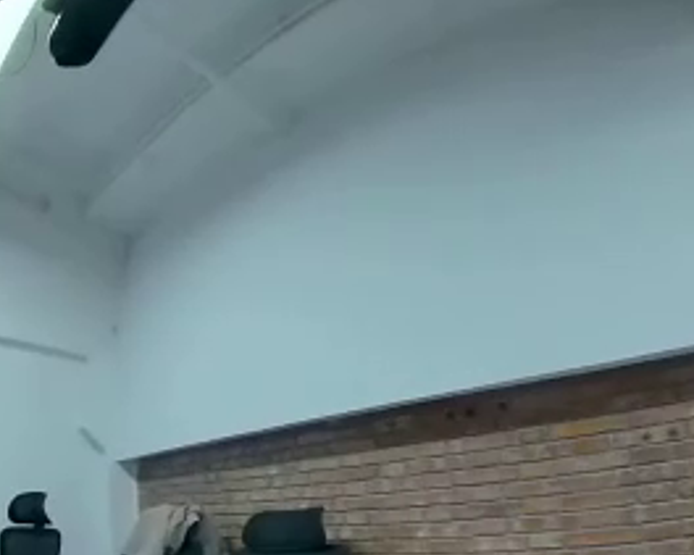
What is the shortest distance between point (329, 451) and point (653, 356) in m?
1.254

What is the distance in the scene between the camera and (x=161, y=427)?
213.3 centimetres

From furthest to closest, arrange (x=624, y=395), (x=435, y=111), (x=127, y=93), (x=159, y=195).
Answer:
(x=159, y=195) > (x=127, y=93) > (x=435, y=111) > (x=624, y=395)

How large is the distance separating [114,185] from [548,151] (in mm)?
2735

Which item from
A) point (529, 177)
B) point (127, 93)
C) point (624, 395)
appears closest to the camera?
point (624, 395)

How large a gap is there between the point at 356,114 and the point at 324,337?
115.3cm

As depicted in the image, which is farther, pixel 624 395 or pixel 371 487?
pixel 371 487

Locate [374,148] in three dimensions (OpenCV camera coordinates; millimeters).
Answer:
(112, -585, 1863)

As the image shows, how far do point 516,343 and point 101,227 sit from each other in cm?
325.8

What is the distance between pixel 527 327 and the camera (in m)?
1.131

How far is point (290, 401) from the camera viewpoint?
1589mm

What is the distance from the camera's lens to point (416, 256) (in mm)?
1486

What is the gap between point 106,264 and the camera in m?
3.073

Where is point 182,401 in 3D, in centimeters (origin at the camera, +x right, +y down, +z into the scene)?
(-90.8, 61.8, 207.3)

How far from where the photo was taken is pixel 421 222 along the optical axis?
153.6 cm

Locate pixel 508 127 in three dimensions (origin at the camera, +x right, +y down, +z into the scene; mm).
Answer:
(587, -603, 1483)

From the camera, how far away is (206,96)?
2279mm

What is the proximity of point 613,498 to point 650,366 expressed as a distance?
1.404 feet

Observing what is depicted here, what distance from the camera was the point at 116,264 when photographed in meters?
3.139

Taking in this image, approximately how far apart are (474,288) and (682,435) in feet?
2.661

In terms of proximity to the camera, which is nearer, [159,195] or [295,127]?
[295,127]

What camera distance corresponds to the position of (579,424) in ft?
3.355

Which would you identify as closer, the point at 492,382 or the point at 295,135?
the point at 492,382
